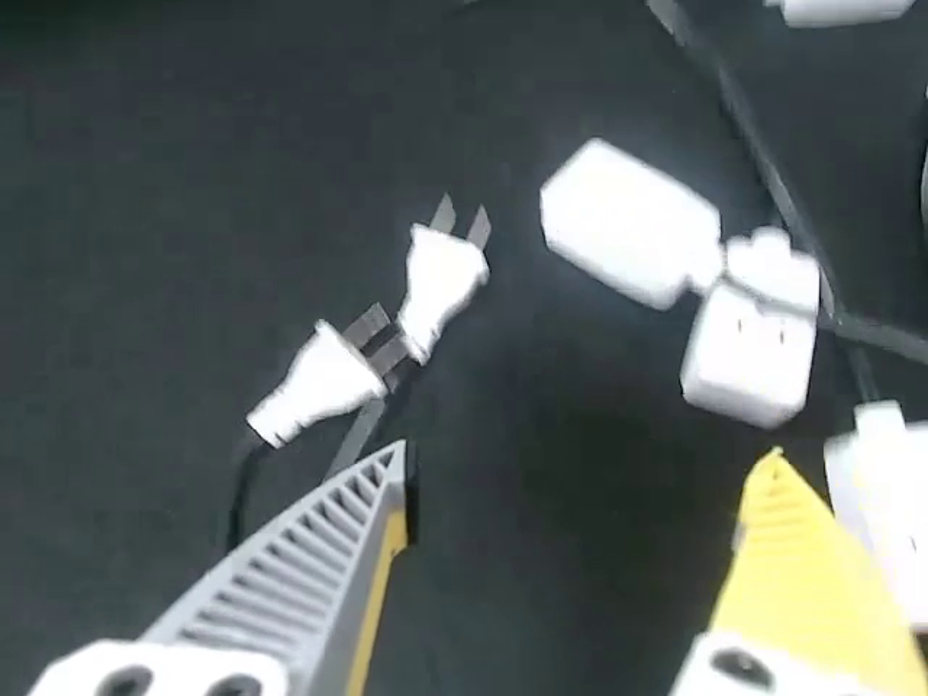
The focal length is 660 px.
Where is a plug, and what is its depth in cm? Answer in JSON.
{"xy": [445, 267], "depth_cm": 20.9}
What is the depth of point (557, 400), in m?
0.206
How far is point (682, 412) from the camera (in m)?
0.204
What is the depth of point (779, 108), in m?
0.231
